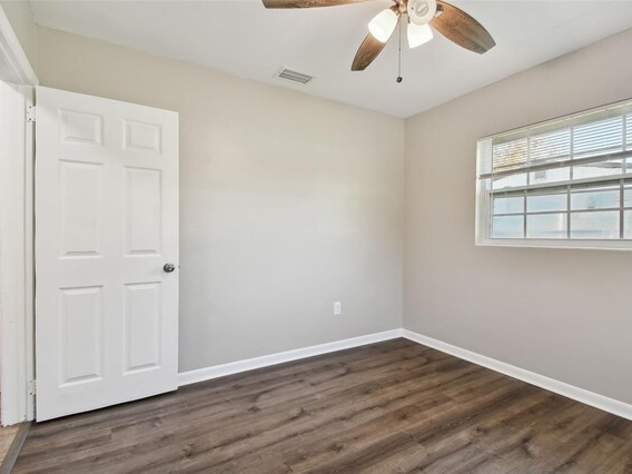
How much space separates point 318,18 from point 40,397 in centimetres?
289

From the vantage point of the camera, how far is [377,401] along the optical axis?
2325 mm

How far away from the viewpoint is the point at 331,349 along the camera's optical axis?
10.8 feet

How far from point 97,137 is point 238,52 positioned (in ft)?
3.72

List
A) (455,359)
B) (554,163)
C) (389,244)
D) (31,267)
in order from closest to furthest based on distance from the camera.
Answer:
(31,267), (554,163), (455,359), (389,244)

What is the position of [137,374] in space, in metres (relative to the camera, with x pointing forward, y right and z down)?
(2.34, -1.22, 0.95)

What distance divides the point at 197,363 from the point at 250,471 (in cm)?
119

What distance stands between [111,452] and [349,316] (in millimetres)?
2174

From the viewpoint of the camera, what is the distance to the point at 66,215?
2159mm

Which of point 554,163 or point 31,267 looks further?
point 554,163

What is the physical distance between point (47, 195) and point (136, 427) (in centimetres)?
151

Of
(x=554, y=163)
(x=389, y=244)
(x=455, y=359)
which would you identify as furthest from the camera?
(x=389, y=244)

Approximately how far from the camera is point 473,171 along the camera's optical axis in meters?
3.00

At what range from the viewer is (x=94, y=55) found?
7.69 feet

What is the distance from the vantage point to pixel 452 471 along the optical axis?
1.64 metres

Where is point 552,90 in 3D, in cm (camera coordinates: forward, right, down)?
(243, 180, -111)

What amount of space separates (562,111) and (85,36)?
3.41 meters

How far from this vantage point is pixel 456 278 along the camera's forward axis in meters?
3.17

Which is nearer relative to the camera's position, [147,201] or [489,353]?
[147,201]

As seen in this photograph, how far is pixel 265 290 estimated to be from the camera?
2.96 meters

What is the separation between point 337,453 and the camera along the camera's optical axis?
1.79 meters

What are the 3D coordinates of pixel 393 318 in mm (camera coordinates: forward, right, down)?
(3707, 881, 927)
